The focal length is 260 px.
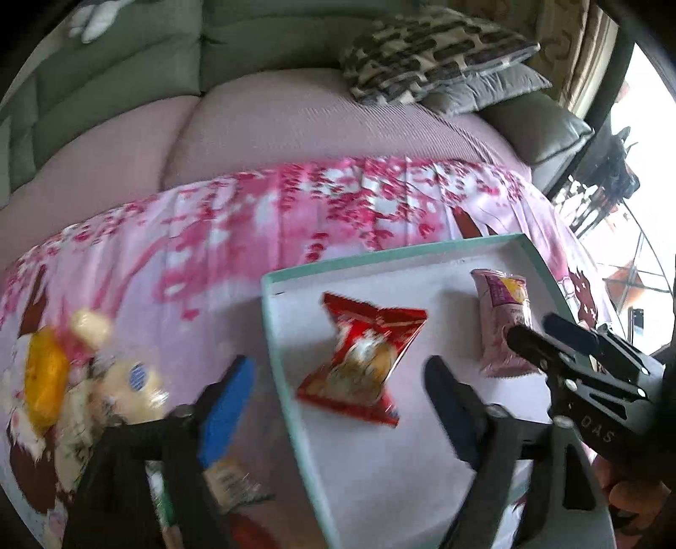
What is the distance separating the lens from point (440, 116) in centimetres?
40.7

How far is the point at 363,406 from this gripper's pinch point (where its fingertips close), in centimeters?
5.5

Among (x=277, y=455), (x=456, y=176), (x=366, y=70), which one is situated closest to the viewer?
(x=277, y=455)

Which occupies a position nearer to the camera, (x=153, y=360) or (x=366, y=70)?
(x=153, y=360)

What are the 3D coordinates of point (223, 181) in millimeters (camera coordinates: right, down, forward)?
(-141, -136, 281)

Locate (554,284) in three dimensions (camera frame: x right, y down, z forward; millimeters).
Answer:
(245, -7, 217)

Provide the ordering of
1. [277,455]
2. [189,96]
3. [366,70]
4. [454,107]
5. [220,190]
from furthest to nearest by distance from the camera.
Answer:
[189,96] → [454,107] → [366,70] → [220,190] → [277,455]

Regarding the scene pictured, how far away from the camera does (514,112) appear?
0.41 meters

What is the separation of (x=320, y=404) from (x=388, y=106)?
496mm

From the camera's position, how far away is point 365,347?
0.492ft

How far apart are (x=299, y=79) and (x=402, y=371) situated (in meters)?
0.65

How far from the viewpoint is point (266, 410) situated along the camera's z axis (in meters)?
0.17

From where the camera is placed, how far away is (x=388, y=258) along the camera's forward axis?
8.46 inches

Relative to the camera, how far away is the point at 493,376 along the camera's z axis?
17.3 cm

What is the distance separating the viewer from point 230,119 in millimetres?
362

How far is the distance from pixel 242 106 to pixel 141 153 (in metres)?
0.22

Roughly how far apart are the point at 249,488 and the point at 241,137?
0.43 m

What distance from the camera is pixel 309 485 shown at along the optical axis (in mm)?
123

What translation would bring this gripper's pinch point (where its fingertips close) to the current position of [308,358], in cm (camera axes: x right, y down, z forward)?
(-2.1, 1.6, 5.7)

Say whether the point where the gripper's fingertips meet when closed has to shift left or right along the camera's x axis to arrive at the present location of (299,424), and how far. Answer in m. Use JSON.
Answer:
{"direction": "left", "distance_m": 0.026}

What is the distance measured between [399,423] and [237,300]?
0.16m

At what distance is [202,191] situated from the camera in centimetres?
27.0

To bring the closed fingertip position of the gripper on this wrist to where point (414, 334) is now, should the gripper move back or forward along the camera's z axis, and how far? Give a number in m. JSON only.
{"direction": "forward", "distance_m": 0.027}

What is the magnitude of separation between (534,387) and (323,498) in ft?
0.70

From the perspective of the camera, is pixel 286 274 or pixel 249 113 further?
pixel 249 113

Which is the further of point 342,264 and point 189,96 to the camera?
point 189,96

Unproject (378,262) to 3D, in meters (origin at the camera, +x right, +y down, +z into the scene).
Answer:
(0.035, -0.024, 0.216)
